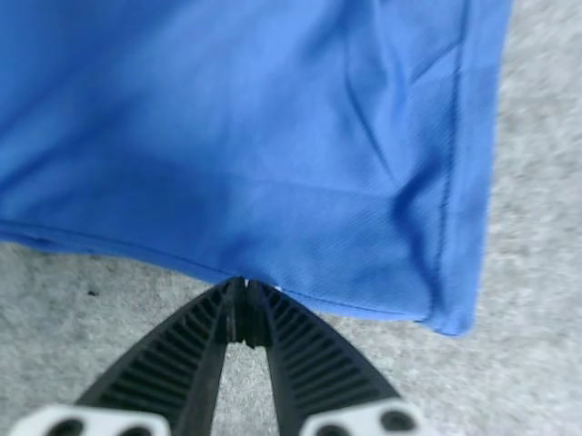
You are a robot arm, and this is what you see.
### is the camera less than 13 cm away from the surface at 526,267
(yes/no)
No

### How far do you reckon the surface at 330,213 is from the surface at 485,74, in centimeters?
8.7 cm

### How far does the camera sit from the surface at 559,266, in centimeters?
17.3 cm

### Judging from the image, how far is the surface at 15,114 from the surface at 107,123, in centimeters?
4.3 cm

